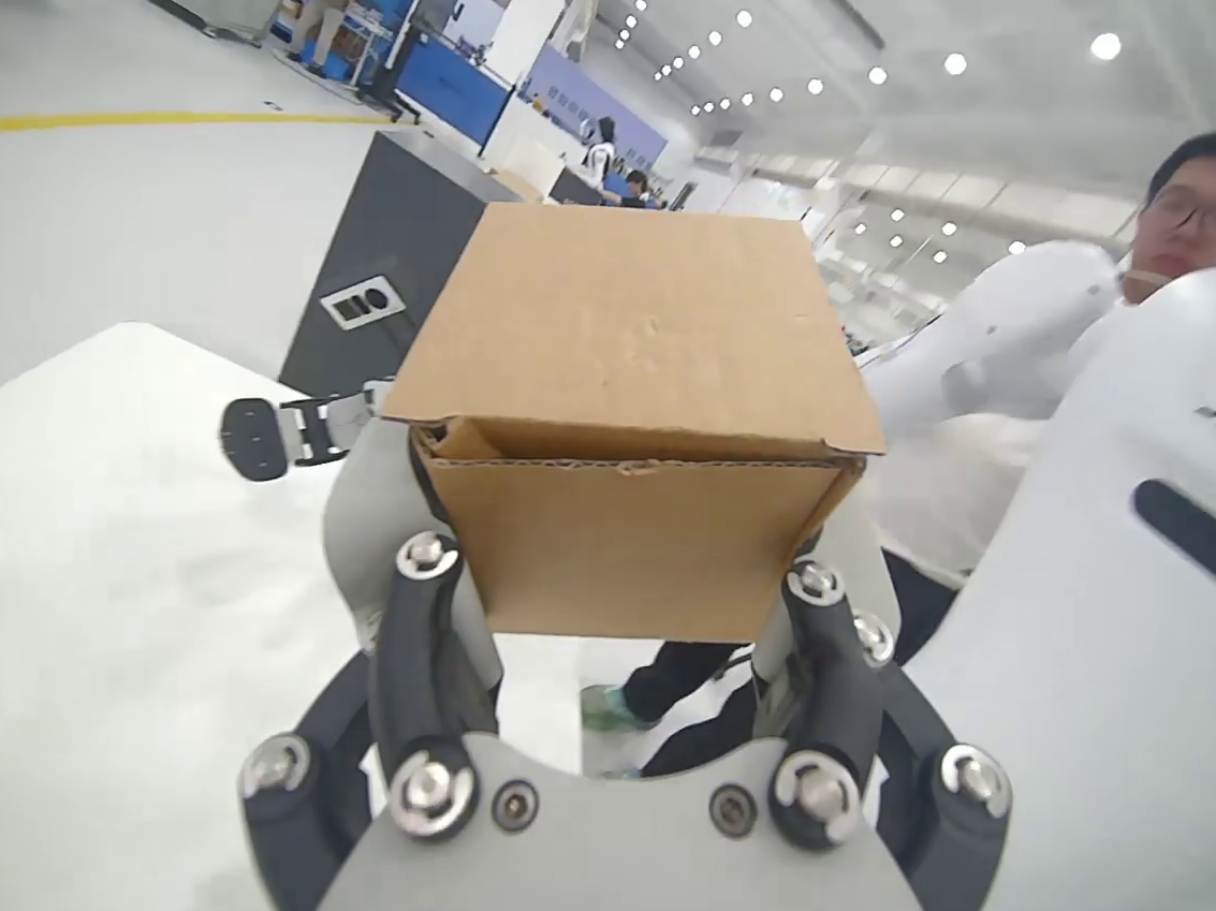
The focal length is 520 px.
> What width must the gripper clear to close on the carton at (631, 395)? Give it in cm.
I'd put it at 8 cm.
